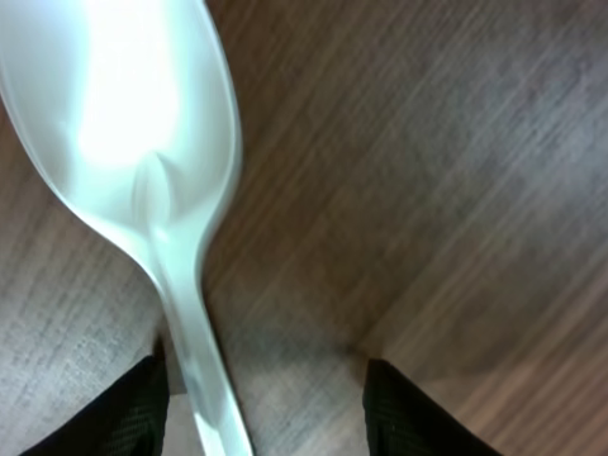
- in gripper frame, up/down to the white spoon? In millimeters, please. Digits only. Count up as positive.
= 67
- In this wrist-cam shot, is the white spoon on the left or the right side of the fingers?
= left
